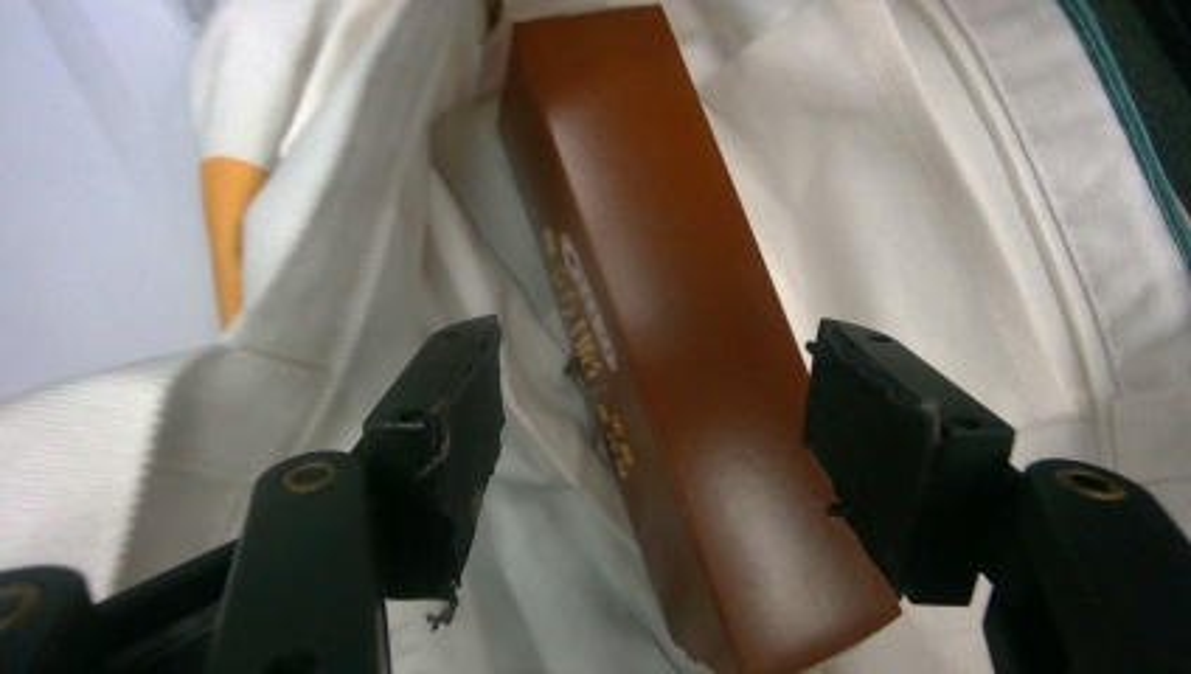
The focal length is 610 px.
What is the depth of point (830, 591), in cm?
15.5
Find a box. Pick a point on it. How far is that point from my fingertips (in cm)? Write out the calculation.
Where the fingertips would meet: pixel (642, 372), depth ≈ 11.2 cm
Box: pixel (661, 324), depth ≈ 16.0 cm
Forward = object depth − fingertip depth = 16.0 − 11.2 = 4.8 cm
Right of the fingertips ≈ 0.9 cm
Down from the fingertips ≈ -1.0 cm
Total distance = √(forward² + right² + down²) = √(4.8² + 0.9² + (-1.0)²) = 5.0 cm
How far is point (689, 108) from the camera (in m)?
0.173
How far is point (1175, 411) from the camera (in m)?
0.163
